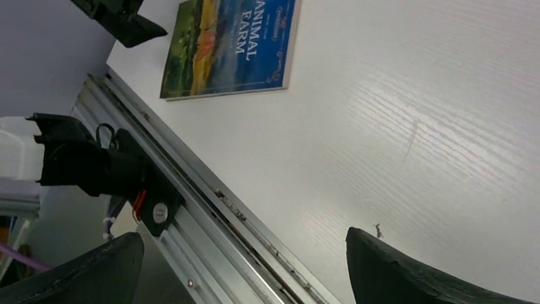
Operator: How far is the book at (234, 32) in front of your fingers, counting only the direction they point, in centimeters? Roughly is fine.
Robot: 33 cm.
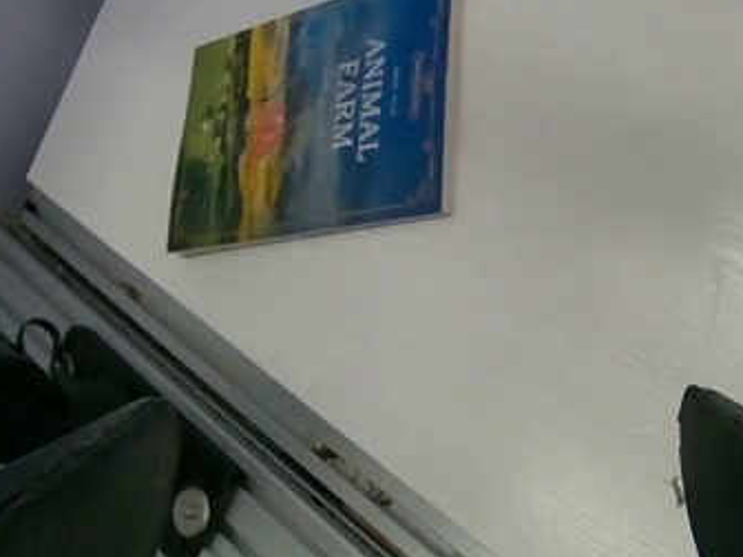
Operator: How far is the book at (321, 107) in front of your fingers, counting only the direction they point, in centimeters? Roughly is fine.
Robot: 32 cm.
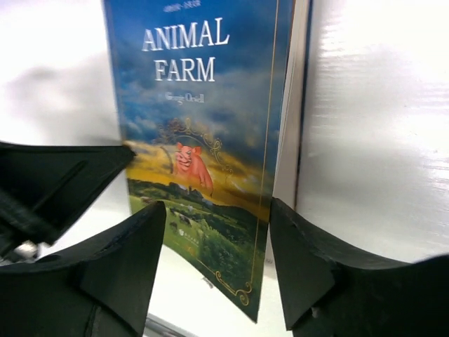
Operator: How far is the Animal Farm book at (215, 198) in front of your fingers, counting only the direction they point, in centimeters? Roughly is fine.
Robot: 2 cm.
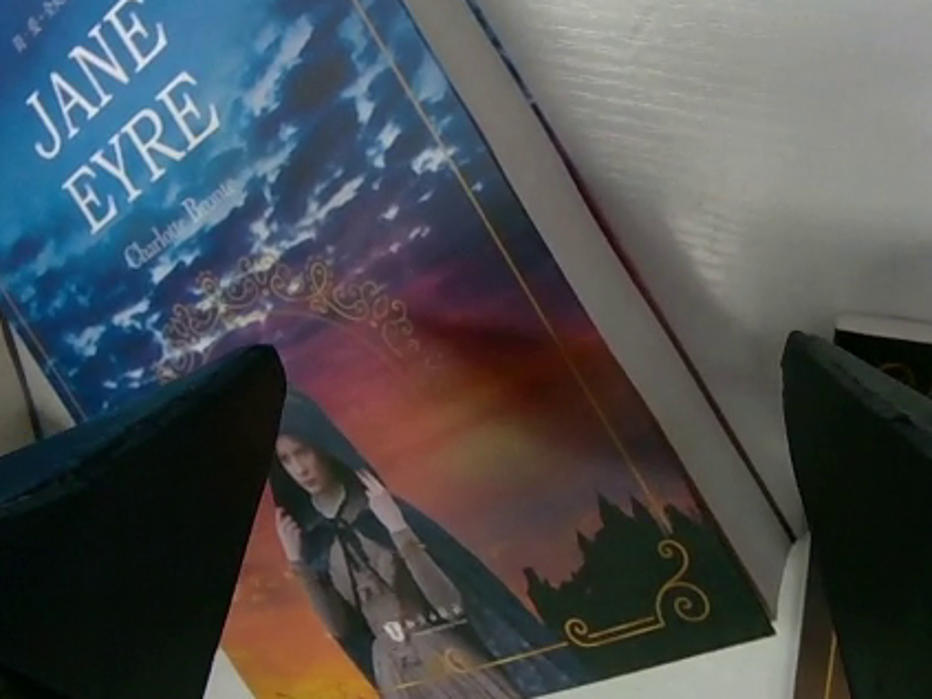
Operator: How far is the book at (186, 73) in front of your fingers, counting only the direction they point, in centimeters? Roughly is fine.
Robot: 5 cm.
